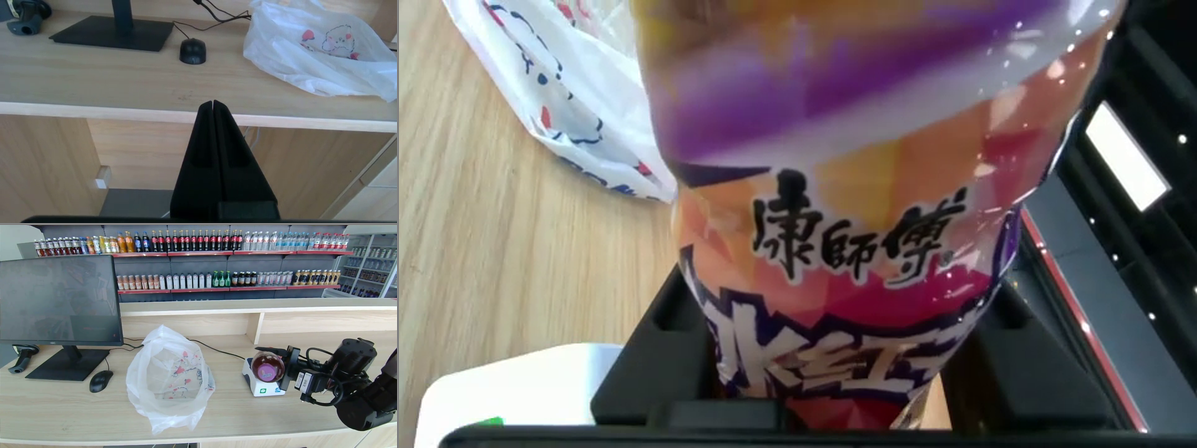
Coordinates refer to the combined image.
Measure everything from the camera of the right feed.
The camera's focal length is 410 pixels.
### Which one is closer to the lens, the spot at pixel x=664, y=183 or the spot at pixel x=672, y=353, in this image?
the spot at pixel x=672, y=353

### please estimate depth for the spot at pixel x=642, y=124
about 23.3 centimeters

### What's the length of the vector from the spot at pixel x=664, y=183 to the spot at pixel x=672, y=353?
about 20.7 centimeters

